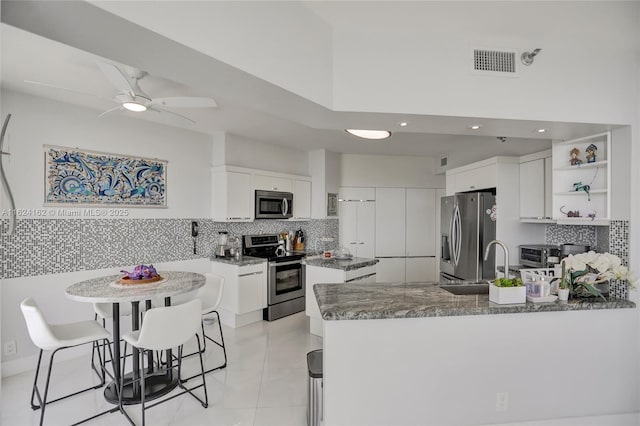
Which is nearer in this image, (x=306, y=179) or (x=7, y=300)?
(x=7, y=300)

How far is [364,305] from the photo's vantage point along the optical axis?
6.86ft

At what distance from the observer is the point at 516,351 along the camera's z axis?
6.86 feet

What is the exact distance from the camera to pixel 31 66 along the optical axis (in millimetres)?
2447

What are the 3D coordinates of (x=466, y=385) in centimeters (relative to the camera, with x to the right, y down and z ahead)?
(92, 109, 205)

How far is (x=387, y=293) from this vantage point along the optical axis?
2385 mm

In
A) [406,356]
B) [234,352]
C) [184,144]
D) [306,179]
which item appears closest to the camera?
[406,356]

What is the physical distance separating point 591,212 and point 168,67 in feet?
10.6

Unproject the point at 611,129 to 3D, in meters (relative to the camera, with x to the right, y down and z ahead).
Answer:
(2.14, -0.61, 2.39)

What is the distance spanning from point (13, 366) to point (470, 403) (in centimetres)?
386

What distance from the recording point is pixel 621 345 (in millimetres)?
2201

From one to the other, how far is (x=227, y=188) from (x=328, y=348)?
289 centimetres

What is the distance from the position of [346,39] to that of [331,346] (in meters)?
1.89

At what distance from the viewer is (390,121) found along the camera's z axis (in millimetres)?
2297

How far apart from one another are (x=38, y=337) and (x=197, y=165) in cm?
263

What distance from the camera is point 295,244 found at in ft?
17.9

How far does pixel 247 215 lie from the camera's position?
4.55m

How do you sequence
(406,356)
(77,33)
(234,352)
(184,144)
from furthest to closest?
(184,144) > (234,352) > (406,356) > (77,33)

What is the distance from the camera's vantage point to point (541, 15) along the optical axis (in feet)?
6.24

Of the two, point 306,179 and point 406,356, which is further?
point 306,179

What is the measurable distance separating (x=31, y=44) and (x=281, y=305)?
3.73 metres

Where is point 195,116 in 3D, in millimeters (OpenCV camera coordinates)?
(-1410, -1093, 3688)
